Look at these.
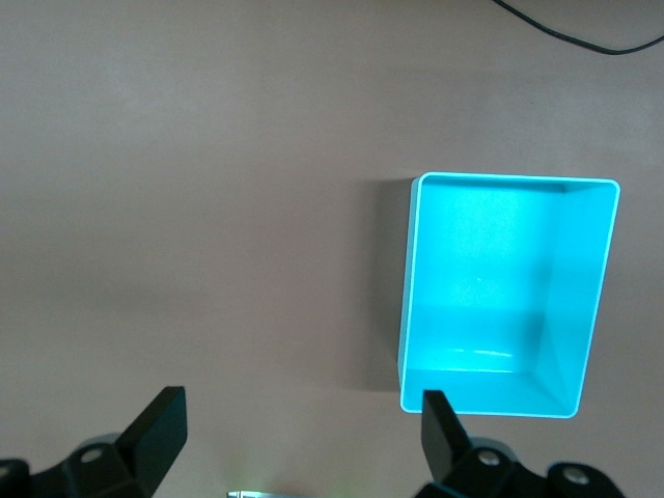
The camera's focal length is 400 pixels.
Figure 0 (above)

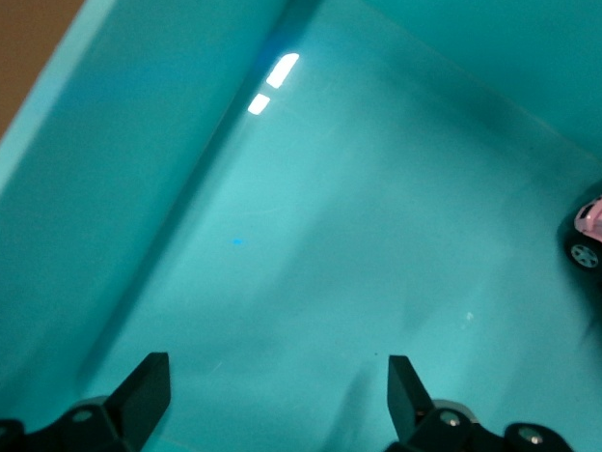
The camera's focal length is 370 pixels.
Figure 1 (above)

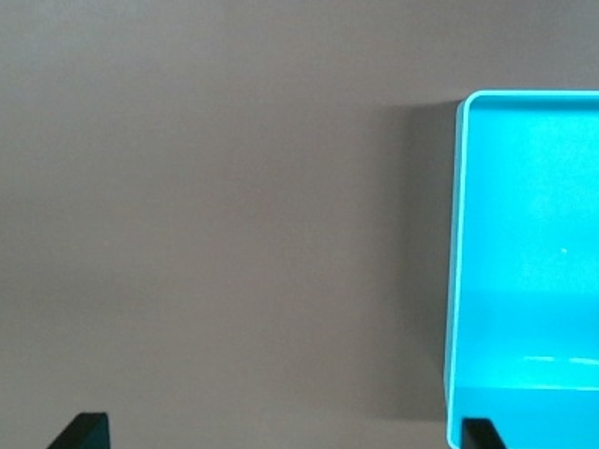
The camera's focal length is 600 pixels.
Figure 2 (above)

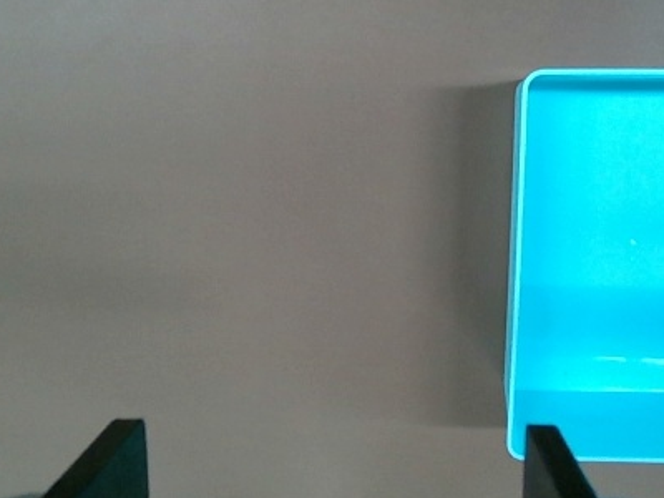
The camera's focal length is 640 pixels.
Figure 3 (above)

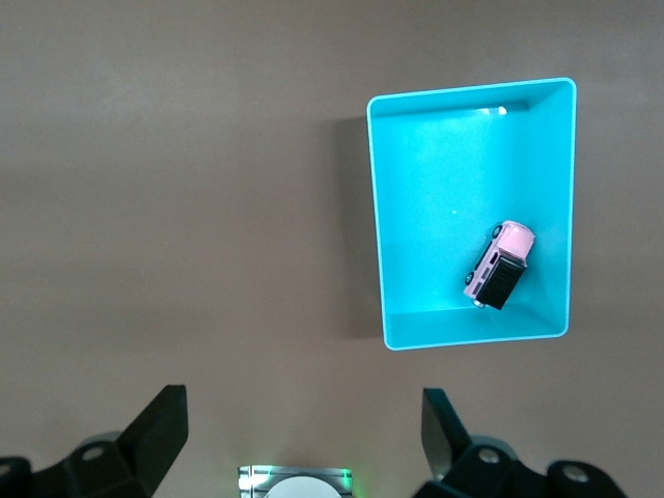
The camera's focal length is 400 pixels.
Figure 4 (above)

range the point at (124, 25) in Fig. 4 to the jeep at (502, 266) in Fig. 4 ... 57.1 cm
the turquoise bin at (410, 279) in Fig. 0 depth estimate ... 51.9 cm
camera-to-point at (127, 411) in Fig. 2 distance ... 63.0 cm
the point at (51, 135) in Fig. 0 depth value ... 53.2 cm
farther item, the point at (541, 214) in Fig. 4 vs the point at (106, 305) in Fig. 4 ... The point at (106, 305) in Fig. 4
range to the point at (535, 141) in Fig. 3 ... 52.1 cm
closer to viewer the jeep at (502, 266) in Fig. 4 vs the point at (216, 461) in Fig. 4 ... The jeep at (502, 266) in Fig. 4
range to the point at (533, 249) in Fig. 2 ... 54.6 cm
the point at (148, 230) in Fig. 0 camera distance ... 55.7 cm
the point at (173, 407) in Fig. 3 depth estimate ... 63.9 cm
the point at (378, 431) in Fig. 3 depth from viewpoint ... 61.7 cm
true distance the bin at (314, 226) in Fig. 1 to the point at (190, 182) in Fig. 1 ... 6.1 cm
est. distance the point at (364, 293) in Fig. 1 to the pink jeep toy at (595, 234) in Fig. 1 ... 11.5 cm
